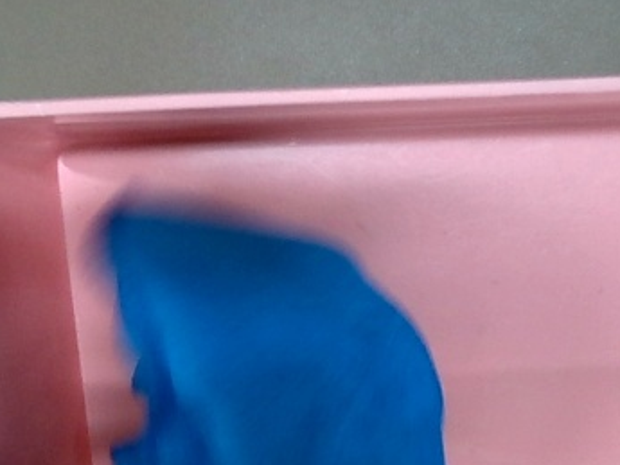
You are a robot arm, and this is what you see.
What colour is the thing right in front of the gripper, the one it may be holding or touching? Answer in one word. Blue
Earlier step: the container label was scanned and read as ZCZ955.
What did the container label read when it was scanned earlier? It read ZCZ955
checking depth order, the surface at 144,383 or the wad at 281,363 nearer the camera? The wad at 281,363 is nearer the lens.
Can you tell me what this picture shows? A blurry, smooth blue object, possibly cloth or a wad, is seen up close over a pink bin, with a plain grey surface beyond the bin's edge.
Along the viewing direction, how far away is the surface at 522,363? The camera is 29.1 cm from the surface at 522,363.
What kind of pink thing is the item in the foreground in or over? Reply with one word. Bin
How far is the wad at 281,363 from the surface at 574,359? It's about 15.5 cm.
